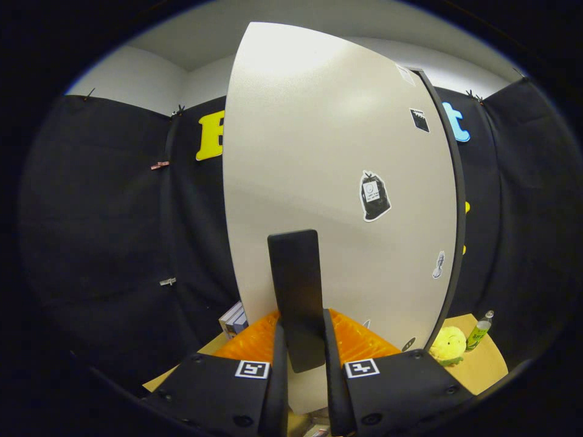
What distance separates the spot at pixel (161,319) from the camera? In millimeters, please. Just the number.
717
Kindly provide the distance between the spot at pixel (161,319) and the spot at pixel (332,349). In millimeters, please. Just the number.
1061
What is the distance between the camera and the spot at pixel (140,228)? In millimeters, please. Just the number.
729
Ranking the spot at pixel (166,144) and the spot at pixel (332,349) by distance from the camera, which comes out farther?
spot at pixel (166,144)
